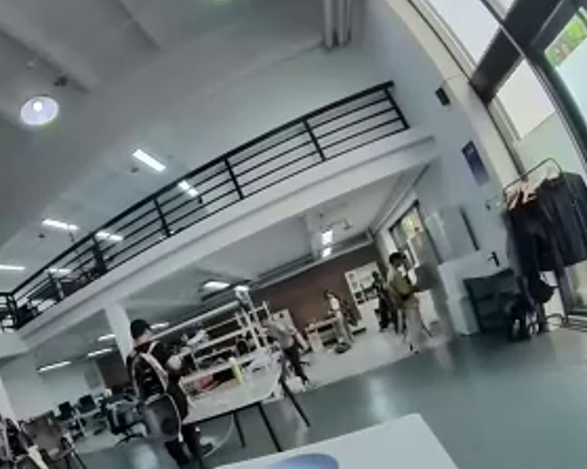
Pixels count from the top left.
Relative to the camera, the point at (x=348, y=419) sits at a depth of 9 ft.
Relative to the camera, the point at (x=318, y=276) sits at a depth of 21 ft.
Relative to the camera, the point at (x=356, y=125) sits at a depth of 16 ft.
